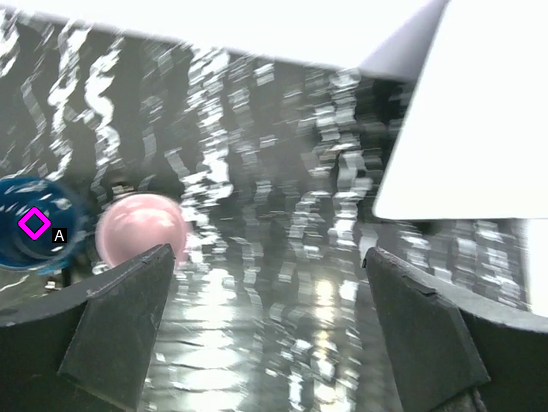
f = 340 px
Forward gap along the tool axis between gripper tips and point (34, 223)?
0.135 metres

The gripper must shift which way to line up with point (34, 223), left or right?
left

